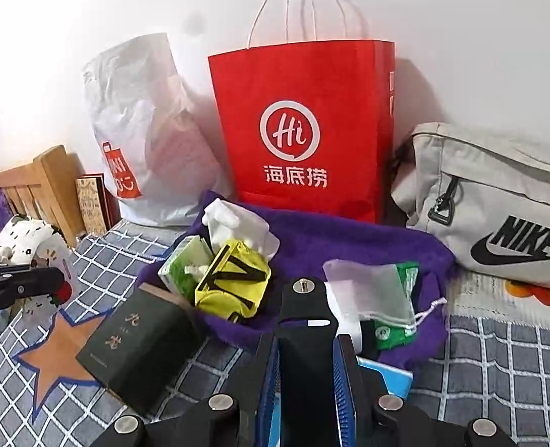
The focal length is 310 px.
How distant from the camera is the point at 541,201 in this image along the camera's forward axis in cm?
26.8

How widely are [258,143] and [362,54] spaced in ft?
0.623

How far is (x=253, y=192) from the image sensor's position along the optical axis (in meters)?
0.487

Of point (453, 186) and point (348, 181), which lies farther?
point (348, 181)

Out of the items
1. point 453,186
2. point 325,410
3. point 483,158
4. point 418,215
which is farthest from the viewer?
point 418,215

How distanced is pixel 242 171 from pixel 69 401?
0.402 meters

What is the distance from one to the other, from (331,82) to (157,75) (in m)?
0.242

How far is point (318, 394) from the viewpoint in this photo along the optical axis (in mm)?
105

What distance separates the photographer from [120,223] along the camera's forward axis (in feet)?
1.910

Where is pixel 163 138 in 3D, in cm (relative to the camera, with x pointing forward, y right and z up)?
(43.3, -16.7, 13.0)

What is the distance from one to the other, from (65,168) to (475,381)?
113.0 cm

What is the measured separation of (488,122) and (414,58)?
0.472 ft

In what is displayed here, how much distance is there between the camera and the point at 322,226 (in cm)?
43.3

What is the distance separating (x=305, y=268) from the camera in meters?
0.397

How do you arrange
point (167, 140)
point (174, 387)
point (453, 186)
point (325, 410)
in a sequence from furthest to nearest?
point (167, 140), point (453, 186), point (174, 387), point (325, 410)

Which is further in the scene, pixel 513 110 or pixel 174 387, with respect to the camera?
pixel 513 110

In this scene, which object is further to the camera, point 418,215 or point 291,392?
point 418,215

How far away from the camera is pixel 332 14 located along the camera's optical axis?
0.388 metres

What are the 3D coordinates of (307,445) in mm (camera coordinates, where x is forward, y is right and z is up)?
(92, 10, -80)

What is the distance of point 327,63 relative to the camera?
0.328 meters

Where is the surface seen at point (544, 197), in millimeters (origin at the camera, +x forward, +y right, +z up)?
(266, 315, 45)

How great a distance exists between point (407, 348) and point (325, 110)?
282 millimetres

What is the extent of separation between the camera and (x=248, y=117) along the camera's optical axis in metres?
0.414
